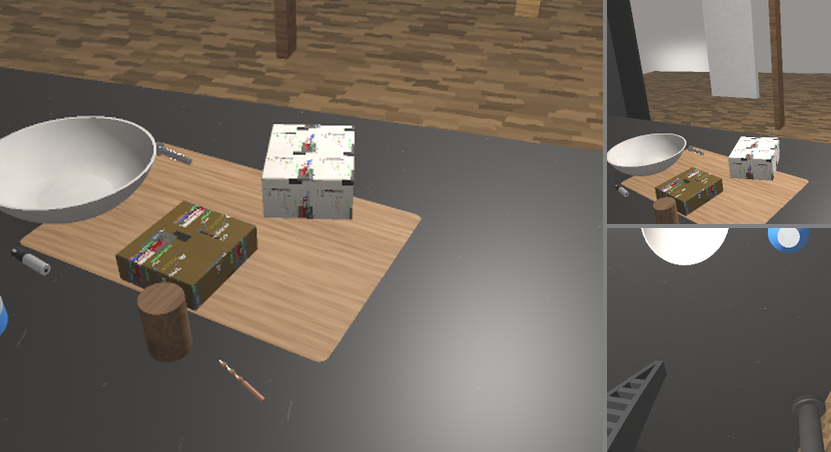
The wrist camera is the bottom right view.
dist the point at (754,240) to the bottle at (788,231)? 15.9 cm
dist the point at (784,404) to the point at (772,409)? 3.8 cm
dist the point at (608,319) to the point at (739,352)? 35.7 cm
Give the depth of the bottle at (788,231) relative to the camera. 30.7 cm
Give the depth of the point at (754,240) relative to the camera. 45.7 cm
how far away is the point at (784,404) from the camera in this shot 65.7 cm
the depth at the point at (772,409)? 67.6 cm
